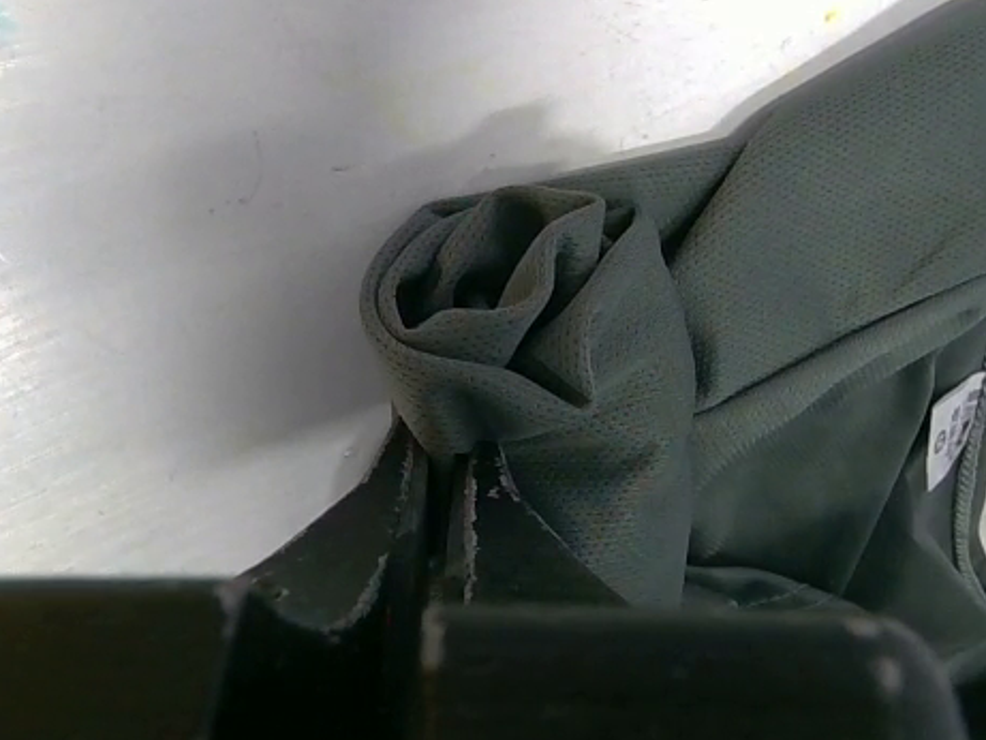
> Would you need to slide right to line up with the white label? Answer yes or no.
Yes
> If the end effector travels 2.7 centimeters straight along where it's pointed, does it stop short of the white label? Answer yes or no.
Yes
